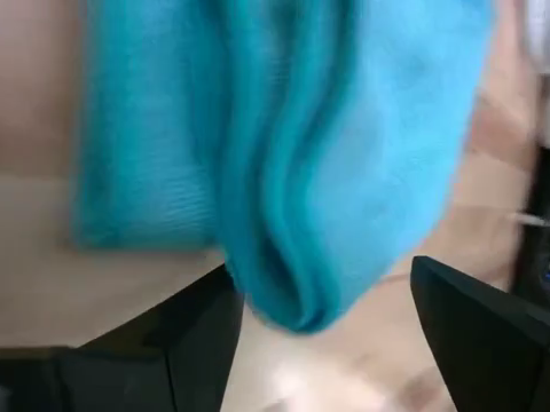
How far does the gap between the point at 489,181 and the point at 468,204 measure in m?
0.053

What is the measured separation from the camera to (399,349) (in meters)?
0.241

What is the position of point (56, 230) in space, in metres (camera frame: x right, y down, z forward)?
(-0.048, 0.005, 0.083)

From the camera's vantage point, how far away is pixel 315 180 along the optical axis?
0.086 meters

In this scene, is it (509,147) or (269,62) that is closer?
(269,62)

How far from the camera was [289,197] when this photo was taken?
0.276ft

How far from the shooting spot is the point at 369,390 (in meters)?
0.220

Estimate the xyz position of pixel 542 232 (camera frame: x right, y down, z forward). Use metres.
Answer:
(0.342, 0.034, 0.454)

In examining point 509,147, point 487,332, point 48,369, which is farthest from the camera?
point 509,147

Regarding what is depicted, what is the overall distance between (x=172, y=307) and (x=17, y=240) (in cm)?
3.5

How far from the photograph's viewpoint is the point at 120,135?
0.084 meters

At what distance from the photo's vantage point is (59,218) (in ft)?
0.271

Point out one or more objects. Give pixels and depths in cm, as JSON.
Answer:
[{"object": "cloth", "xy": [300, 172], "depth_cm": 8.4}]

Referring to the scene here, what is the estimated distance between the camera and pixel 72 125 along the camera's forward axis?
3.18 inches

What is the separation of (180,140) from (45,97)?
28mm

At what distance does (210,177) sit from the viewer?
93 mm
